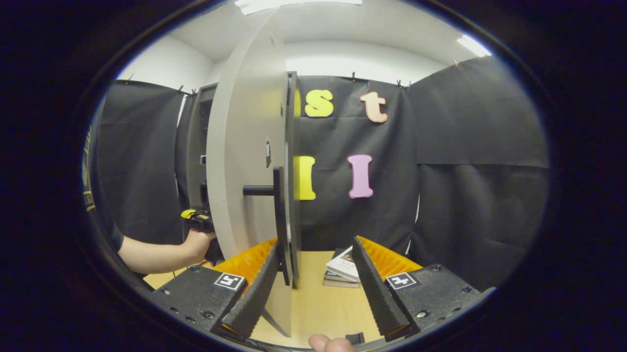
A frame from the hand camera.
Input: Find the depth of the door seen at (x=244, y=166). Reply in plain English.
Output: The estimated depth of the door seen at (x=244, y=166) from the camera is 13.7 centimetres.
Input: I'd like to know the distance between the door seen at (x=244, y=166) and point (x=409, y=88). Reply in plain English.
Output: A straight line from the door seen at (x=244, y=166) to point (x=409, y=88) would be 130.4 centimetres long.
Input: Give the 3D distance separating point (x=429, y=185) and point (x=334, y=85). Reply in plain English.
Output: The direct distance between point (x=429, y=185) and point (x=334, y=85) works out to 99.1 centimetres.
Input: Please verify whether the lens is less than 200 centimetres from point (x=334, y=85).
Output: yes
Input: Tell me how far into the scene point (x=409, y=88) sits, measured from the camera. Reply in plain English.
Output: The depth of point (x=409, y=88) is 82.6 centimetres.
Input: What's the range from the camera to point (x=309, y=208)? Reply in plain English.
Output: Along the camera's viewing axis, point (x=309, y=208) is 81.1 centimetres out.
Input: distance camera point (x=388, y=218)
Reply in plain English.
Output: Along the camera's viewing axis, point (x=388, y=218) is 83.3 centimetres out.
